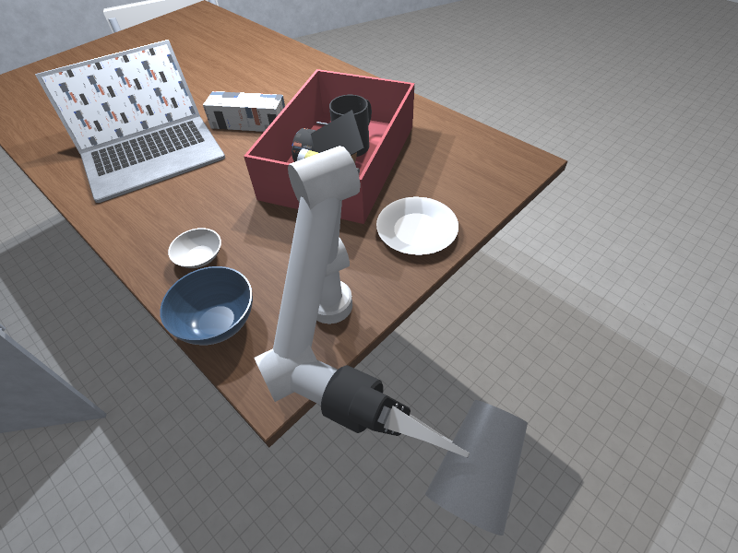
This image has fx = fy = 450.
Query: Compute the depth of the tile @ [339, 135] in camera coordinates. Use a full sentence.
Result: The camera is separated from the tile @ [339, 135] by 975 millimeters.
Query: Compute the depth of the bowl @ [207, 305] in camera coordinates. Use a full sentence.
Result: The camera is separated from the bowl @ [207, 305] by 837 millimeters.
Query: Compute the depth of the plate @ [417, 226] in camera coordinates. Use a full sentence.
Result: The camera is separated from the plate @ [417, 226] by 951 millimeters.
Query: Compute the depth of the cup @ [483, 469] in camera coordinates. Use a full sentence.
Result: The camera is separated from the cup @ [483, 469] by 442 millimeters.
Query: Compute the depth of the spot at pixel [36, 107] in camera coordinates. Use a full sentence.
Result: The camera is separated from the spot at pixel [36, 107] by 1314 millimeters.
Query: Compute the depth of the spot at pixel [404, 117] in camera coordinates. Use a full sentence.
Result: The camera is separated from the spot at pixel [404, 117] by 1079 millimeters.
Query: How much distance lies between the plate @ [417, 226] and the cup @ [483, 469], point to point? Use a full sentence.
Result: Measured in 3D, the distance from the plate @ [417, 226] to the cup @ [483, 469] is 589 millimeters.
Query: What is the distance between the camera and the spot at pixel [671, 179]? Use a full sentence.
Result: The distance from the camera to the spot at pixel [671, 179] is 2257 millimeters.
